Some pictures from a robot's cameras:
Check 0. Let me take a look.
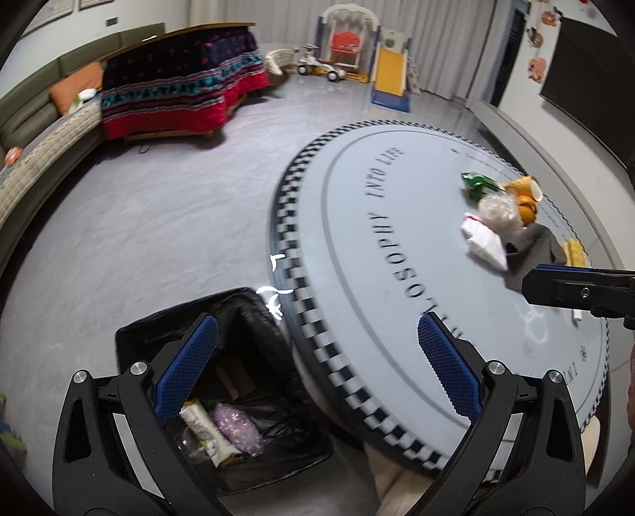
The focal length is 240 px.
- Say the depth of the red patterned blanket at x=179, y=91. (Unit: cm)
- It's roughly 89.4cm from the lens.
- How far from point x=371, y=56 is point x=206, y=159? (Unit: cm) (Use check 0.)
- About 272.7cm, straight-line.
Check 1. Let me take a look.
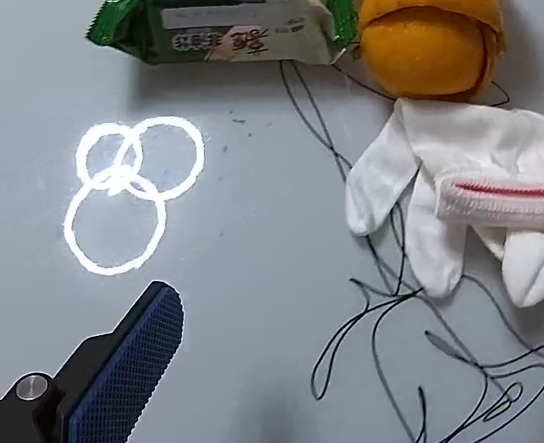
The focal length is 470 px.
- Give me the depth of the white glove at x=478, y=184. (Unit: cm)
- It's roughly 14.5cm from the lens.
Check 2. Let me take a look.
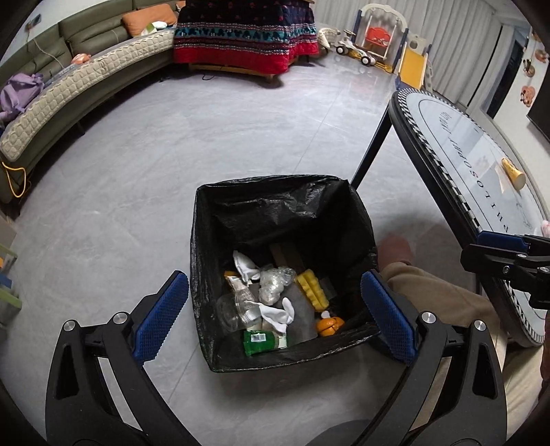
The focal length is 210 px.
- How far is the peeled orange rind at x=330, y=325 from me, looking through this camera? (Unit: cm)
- 42.6cm from the camera.
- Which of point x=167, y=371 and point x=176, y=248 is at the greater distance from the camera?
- Point x=176, y=248, by depth.
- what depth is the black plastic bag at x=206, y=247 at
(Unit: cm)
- Close to 39.7cm.
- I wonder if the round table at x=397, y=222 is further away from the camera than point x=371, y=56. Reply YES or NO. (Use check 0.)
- NO
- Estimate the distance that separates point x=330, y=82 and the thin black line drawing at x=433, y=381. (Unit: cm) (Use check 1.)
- ~13.1cm
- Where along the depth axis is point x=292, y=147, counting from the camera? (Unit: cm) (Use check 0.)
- I'd say 118.7cm.
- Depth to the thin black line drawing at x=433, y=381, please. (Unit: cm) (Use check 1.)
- That's 15.4cm.
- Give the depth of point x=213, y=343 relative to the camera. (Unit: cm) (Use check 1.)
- Roughly 16.3cm from the viewpoint.
